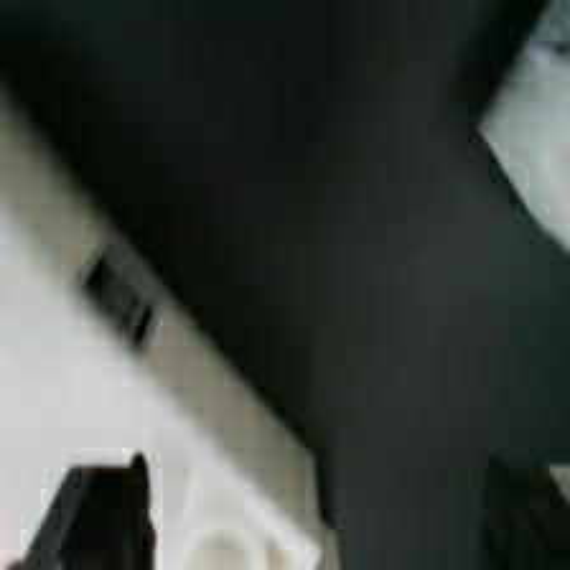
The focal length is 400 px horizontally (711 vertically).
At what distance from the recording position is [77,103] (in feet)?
0.444

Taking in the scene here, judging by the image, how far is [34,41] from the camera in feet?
0.428

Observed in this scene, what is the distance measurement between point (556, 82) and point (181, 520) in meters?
0.169

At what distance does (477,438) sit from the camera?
17.3cm

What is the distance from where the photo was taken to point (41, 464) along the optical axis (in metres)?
0.162

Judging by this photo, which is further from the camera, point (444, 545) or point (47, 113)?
point (444, 545)

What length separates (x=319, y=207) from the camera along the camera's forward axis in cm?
14.8

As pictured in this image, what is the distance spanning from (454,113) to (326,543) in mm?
110

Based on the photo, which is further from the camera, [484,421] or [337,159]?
[484,421]

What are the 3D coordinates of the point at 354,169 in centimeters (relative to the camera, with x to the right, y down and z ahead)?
(2.4, -2.3, 14.5)

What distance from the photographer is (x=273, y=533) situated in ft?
0.459

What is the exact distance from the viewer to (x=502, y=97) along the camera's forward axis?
142mm

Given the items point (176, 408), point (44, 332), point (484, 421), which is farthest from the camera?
point (484, 421)

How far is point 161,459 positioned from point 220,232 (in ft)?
0.196

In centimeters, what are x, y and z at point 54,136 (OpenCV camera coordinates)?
(-8.0, -2.8, 13.7)

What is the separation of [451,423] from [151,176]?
0.133m

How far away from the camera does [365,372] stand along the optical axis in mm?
163

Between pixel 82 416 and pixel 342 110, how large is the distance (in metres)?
0.119

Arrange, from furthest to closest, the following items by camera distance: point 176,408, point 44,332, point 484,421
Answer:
point 484,421 → point 44,332 → point 176,408

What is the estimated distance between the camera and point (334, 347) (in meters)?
0.160

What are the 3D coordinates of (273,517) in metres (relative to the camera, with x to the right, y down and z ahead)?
(-0.005, 0.046, 0.138)

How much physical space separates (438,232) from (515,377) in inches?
2.05

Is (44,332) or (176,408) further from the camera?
(44,332)
